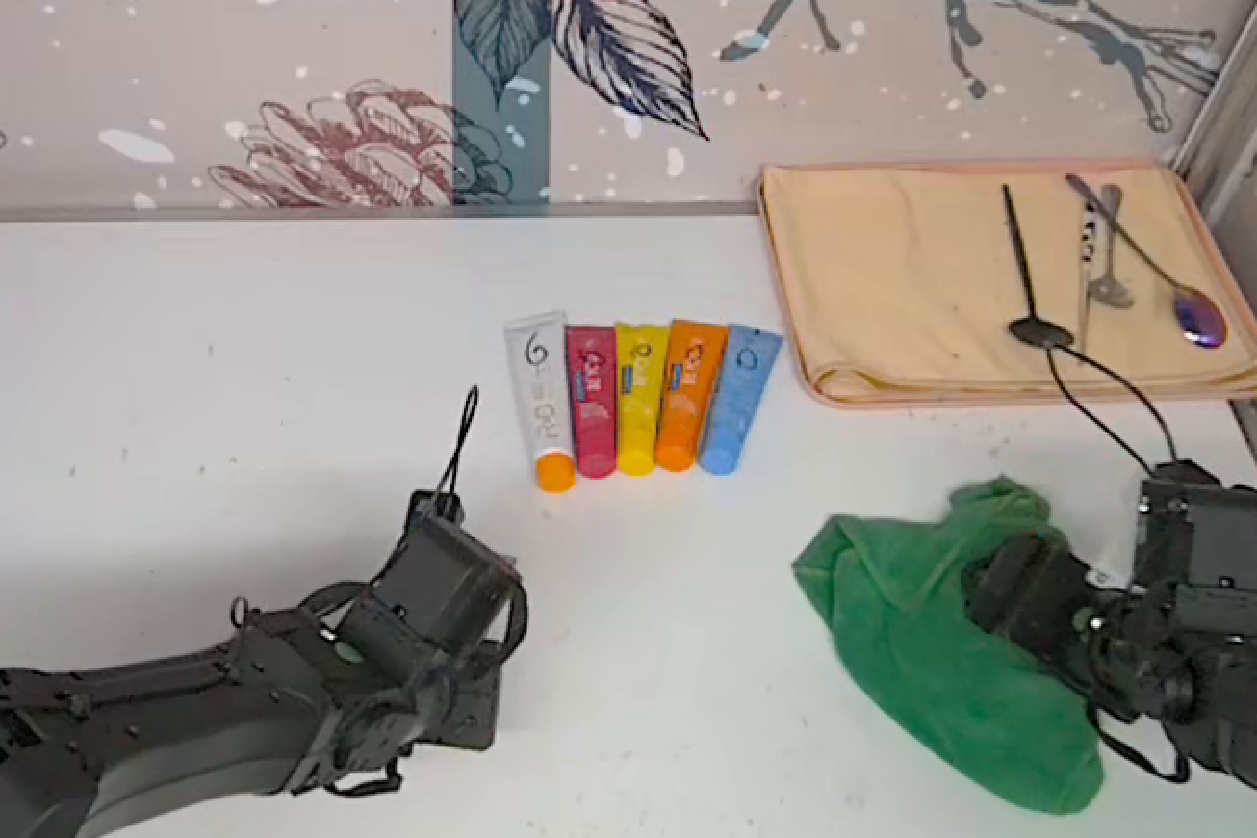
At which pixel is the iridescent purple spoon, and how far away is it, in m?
(1200, 322), 1.147 m
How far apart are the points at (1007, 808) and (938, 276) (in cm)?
45.5
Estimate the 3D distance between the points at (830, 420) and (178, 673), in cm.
64.8
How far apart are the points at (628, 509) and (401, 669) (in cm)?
37.0
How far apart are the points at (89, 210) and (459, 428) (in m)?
0.635
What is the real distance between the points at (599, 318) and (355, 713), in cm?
56.3
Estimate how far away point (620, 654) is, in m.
0.964
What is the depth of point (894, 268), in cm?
118.6
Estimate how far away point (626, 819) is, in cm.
89.1
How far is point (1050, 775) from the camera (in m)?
0.879
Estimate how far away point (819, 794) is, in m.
0.900
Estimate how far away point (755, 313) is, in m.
1.173
